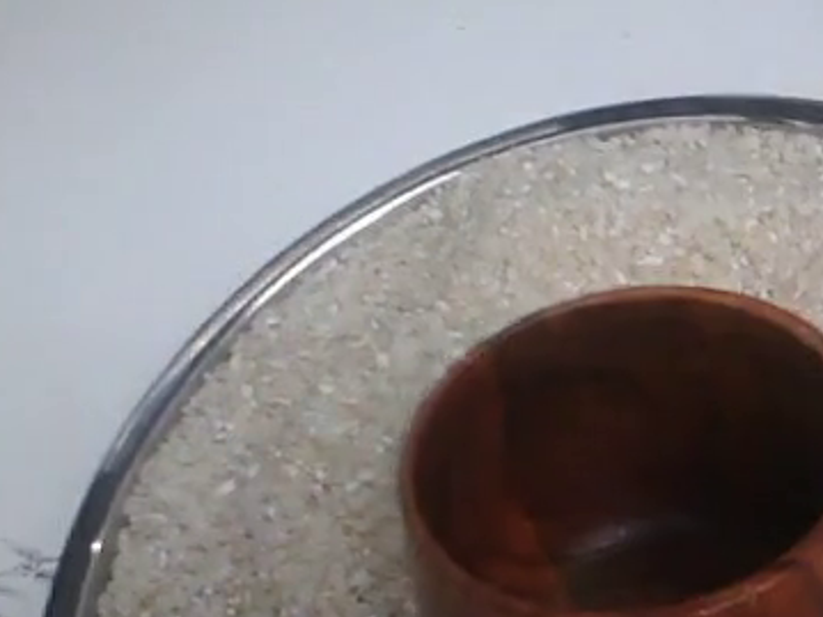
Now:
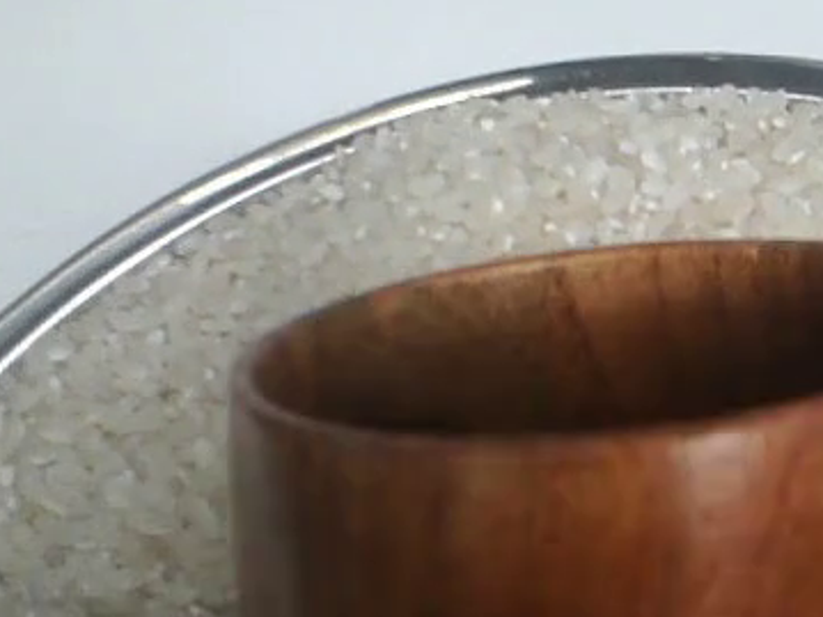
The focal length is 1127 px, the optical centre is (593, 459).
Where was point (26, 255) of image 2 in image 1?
[228, 290]
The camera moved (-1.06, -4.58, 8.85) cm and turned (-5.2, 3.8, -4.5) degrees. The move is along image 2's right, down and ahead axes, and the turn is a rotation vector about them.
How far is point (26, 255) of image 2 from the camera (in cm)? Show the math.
Same point in image 1: (228, 290)
Lens distortion: small
Without the rotation = (228, 290) rotated by (5.2, -3.8, 4.5) degrees = (155, 146)
Shift in x = 155 - 26 = 129 px
Pixels from centre = 155 - 593 = -438 px
Depth = (focal length * move right - pixels from centre * move ahead) / shift = (1127 * (-1.06) - (-438) * 8.85) / 129 = (-1194.62 - (-3876.3)) / 129 = 2681.68 / 129 = 20.8 cm
